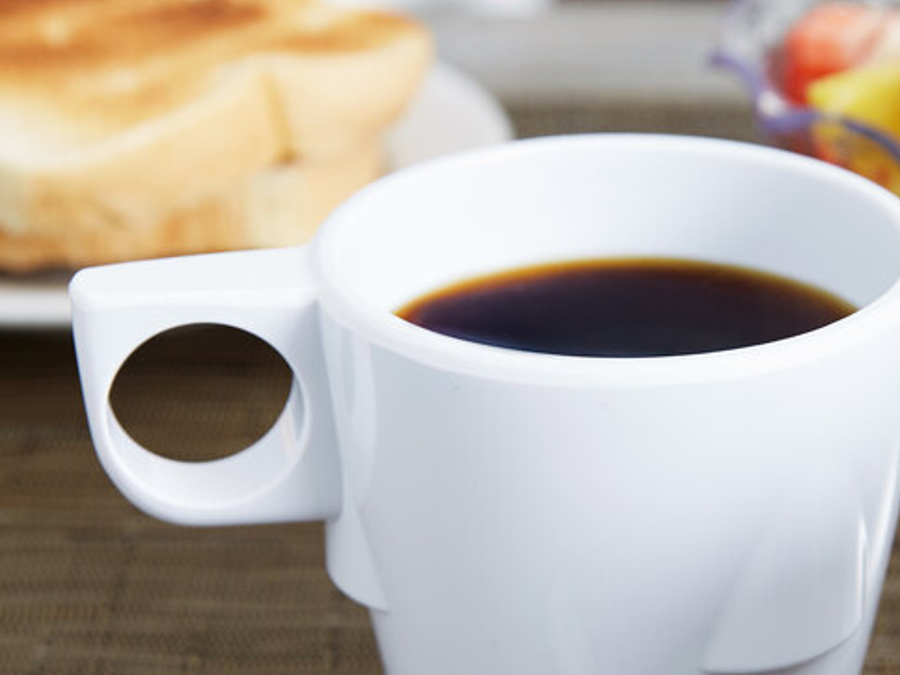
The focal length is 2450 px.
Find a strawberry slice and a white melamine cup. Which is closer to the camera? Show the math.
Strawberry slice: pixel (845, 41), depth ~ 47.0 cm
White melamine cup: pixel (571, 478), depth ~ 30.6 cm
Comparison: 30.6 < 47.0
Answer: white melamine cup
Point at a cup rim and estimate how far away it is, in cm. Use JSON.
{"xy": [628, 368], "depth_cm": 29.8}
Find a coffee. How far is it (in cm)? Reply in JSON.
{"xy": [627, 310], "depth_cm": 35.2}
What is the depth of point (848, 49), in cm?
47.0
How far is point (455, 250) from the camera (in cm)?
35.1
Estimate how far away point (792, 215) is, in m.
0.347
